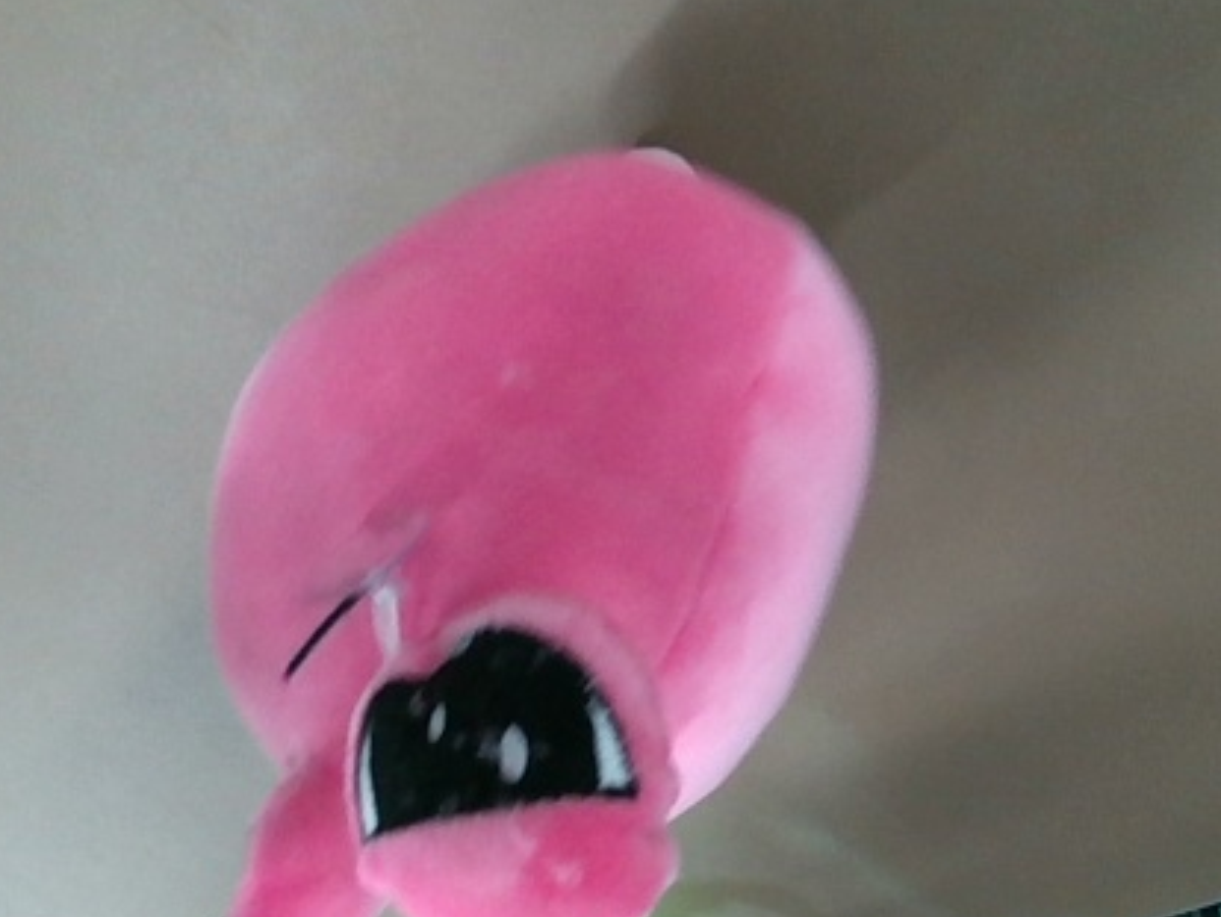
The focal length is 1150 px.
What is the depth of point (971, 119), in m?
0.477
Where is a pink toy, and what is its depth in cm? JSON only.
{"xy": [544, 476], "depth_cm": 23.9}
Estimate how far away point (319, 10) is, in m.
0.497
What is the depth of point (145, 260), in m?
0.610
